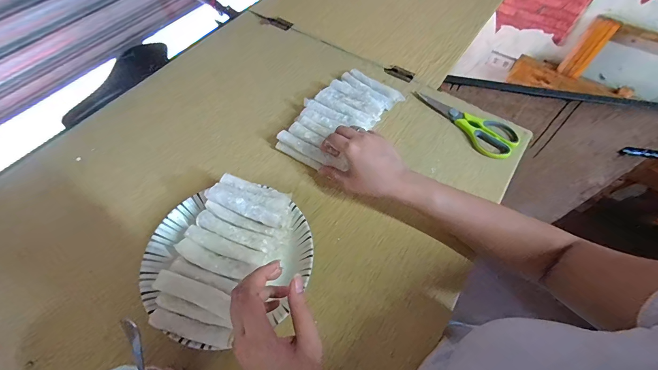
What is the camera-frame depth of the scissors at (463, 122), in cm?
55.4
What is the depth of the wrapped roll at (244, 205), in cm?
39.9
